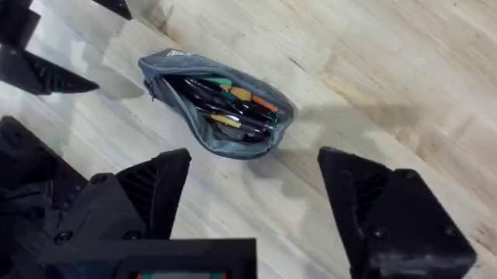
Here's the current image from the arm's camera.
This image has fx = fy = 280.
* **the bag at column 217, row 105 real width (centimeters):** 9.8
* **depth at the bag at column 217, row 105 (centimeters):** 42.4
